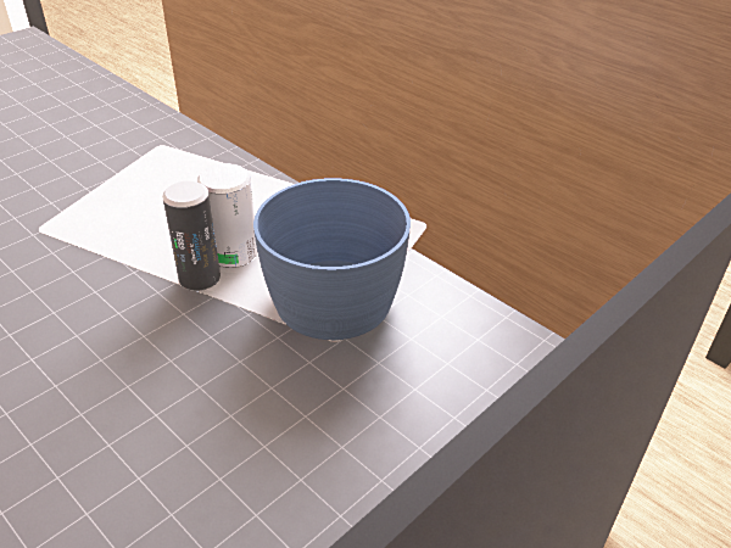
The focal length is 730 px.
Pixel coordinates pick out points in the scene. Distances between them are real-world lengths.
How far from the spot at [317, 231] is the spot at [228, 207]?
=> approximately 11.8 centimetres
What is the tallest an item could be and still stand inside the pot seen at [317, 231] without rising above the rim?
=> approximately 11.3 centimetres
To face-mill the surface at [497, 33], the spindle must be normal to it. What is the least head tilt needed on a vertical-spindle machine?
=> approximately 90 degrees
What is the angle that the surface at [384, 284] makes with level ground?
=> approximately 84 degrees
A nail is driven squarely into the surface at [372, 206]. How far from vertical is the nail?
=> approximately 86 degrees
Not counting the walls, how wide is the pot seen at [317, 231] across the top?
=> approximately 17.0 centimetres
